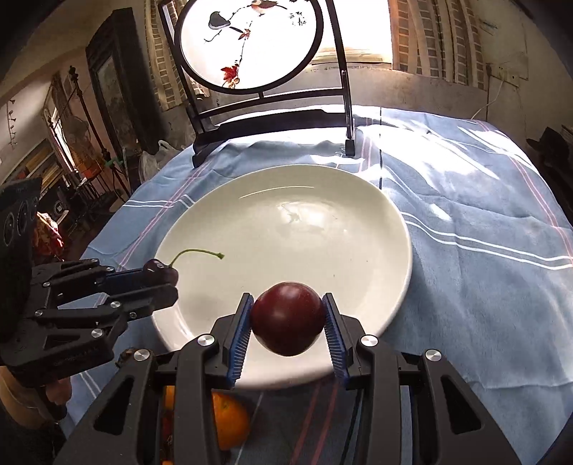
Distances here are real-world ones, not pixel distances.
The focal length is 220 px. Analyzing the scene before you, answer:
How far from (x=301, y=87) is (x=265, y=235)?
1.026 m

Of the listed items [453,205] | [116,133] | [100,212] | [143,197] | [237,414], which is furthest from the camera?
[100,212]

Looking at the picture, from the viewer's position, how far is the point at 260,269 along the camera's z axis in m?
0.214

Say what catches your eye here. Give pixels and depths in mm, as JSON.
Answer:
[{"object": "dark red plum", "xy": [287, 327], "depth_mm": 96}, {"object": "cherry", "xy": [159, 268], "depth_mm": 140}]

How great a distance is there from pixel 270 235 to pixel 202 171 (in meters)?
0.268

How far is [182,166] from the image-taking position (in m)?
0.467

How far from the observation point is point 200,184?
1.147ft

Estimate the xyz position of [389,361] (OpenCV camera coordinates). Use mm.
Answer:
(36, 41, 63)

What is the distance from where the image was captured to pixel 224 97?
3.454 feet

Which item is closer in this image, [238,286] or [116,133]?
[238,286]

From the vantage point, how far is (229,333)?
0.278 ft

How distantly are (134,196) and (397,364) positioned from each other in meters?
0.536

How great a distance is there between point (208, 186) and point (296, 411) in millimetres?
348

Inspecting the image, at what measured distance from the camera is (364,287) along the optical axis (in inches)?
6.77

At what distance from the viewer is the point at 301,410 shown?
124 millimetres

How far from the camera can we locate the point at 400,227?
0.579ft

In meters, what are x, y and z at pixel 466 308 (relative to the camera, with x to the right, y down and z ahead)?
(0.154, 0.057, 0.138)

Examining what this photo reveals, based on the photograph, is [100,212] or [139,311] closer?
[139,311]
